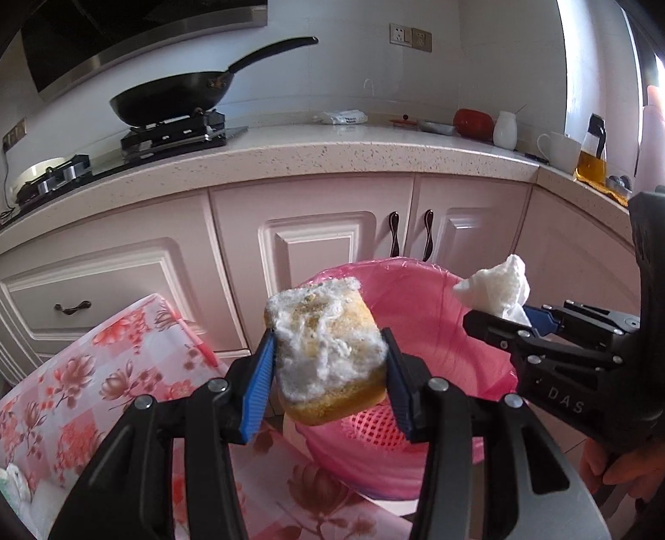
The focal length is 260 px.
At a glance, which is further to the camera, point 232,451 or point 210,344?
point 210,344

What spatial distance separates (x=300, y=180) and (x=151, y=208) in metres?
0.210

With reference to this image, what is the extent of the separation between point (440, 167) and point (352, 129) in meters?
0.241

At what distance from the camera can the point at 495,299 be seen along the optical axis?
0.143 metres

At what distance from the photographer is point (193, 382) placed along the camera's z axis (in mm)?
240

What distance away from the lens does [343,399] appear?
0.095 m

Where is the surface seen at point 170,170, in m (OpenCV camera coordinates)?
(-0.191, -0.119, 0.251)

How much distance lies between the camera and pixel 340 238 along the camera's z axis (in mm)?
395

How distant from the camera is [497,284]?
14.2 cm

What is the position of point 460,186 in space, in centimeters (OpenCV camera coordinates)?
(21.2, -13.8, 38.2)

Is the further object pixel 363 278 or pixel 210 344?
pixel 210 344

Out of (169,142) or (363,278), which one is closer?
(363,278)

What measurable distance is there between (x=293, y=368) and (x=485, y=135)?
84.1 cm

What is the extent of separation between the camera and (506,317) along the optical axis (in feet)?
0.458

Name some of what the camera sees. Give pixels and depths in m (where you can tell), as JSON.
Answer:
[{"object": "worn yellow sponge", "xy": [329, 353], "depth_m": 0.104}, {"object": "floral tablecloth", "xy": [96, 374]}, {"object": "red pot", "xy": [474, 120], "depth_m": 0.615}, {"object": "black wok", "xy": [173, 93], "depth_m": 0.345}, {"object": "pink trash bin", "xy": [419, 284], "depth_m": 0.310}, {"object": "speckled countertop", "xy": [329, 153], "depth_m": 0.289}]

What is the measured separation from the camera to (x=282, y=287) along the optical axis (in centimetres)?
42.1

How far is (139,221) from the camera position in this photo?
11.56 inches

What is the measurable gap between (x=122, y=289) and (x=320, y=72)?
0.826 metres
